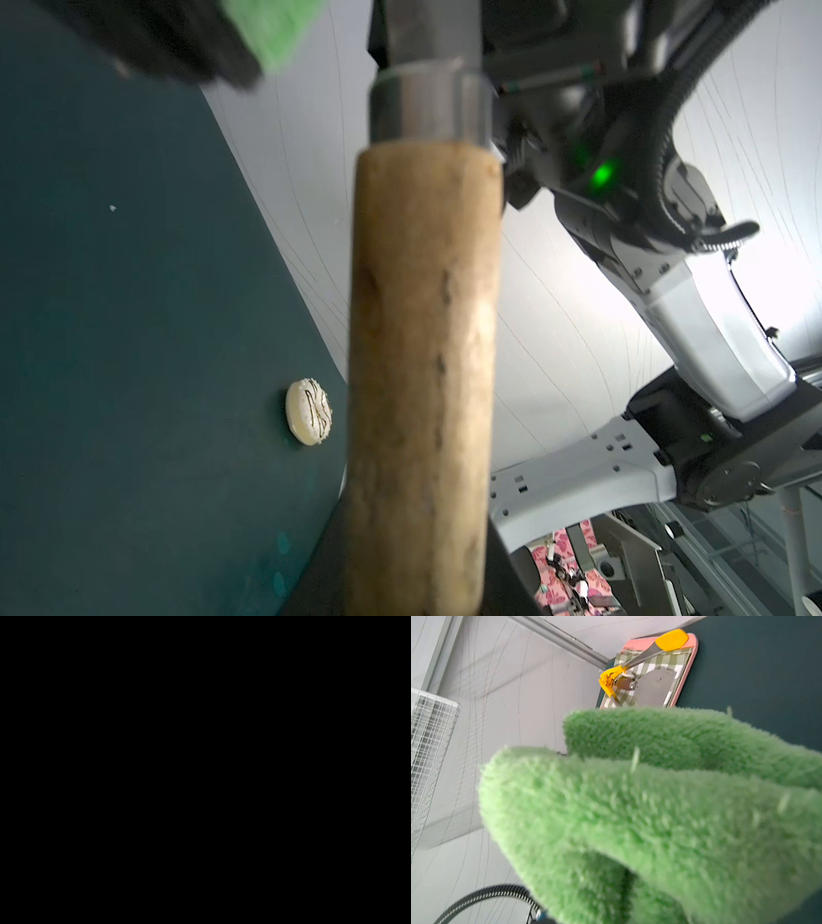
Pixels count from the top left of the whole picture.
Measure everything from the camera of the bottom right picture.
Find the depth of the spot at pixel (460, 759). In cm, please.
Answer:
About 66 cm
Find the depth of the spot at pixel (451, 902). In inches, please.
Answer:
About 27 in
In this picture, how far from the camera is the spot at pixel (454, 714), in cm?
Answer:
About 62 cm
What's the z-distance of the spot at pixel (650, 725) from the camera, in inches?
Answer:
About 3 in
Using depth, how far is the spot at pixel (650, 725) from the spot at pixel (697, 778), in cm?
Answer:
About 3 cm
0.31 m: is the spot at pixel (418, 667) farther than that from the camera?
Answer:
Yes
